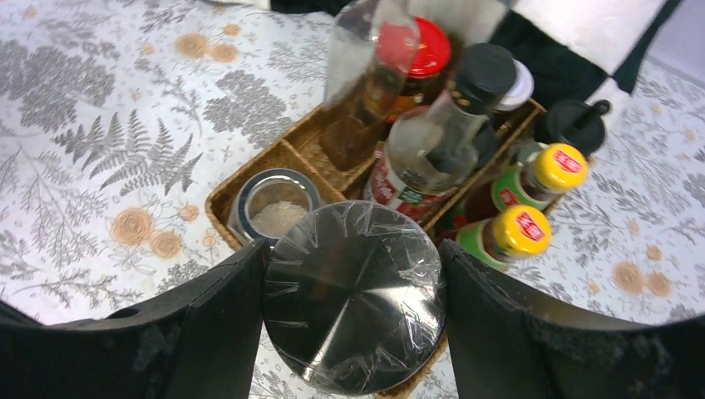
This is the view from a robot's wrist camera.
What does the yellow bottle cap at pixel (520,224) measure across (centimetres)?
Around 3.4 centimetres
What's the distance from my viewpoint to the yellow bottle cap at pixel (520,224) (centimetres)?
Around 21.9 centimetres
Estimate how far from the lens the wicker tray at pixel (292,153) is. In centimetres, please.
Around 35.8 centimetres
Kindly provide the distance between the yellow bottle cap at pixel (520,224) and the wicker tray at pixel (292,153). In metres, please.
Around 0.224 metres
